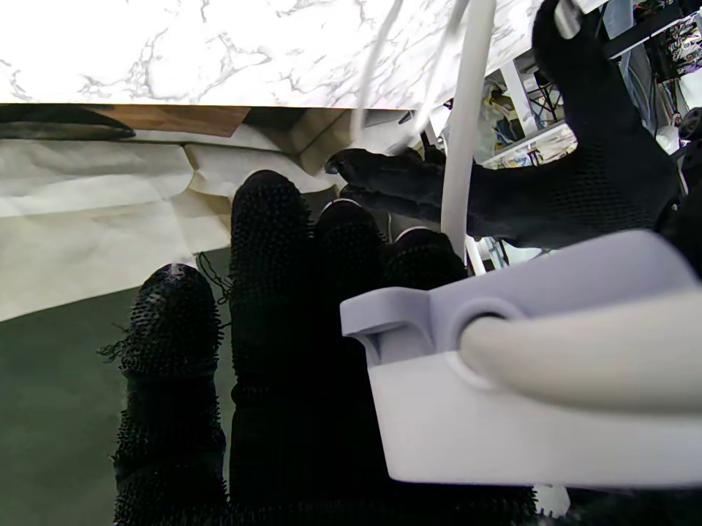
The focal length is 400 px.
Checking the spot at 459,399 against the spot at 79,441, the farther from the camera turns out to be the spot at 79,441.
The 3D distance between the spot at 79,441 and the spot at 550,440 comes to 64.3 centimetres.
The range from the camera to the spot at 550,440 is 5.3 centimetres.
The camera's distance to the spot at 437,426 comes out to 6.3 centimetres.
The spot at 58,502 lies at roughly 49.5 centimetres from the camera.
Judging by eye, the spot at 255,168 is 94.2 centimetres from the camera.
